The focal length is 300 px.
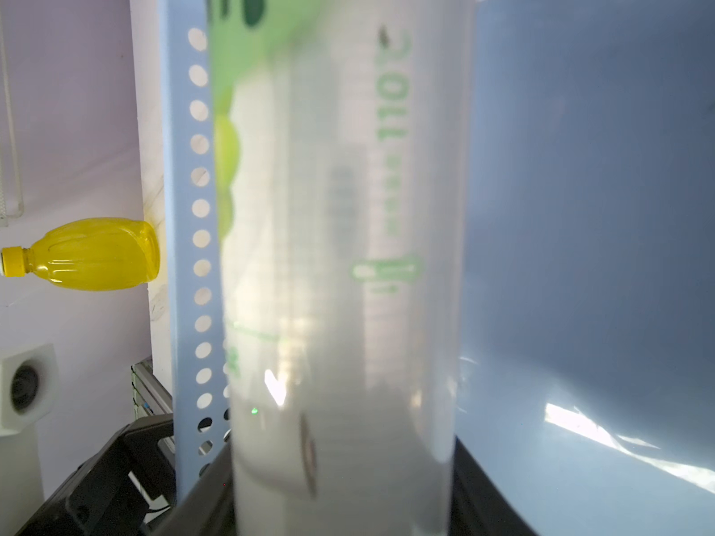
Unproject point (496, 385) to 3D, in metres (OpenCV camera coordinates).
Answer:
(0.061, 0.049, 0.139)

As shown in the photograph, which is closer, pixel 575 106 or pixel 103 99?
pixel 575 106

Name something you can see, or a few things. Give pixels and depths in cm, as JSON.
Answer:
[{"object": "basket floor", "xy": [611, 232], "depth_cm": 10.9}]

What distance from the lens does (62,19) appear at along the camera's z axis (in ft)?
1.260

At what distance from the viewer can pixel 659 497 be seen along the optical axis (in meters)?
0.110

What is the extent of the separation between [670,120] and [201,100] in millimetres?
185

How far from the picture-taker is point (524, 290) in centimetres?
12.8

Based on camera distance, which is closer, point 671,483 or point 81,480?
point 671,483

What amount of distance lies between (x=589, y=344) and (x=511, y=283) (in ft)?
0.105

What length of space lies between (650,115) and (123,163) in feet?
1.973

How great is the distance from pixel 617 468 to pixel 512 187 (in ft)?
0.339

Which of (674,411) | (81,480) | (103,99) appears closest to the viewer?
(674,411)

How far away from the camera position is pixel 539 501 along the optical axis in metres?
0.133

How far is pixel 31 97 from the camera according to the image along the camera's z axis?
14.49 inches

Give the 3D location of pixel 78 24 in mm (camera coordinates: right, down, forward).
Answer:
(-398, -323, 397)

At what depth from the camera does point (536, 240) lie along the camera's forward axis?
0.404 ft

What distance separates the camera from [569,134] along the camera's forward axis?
4.44 inches

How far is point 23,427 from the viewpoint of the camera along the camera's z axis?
0.417 feet
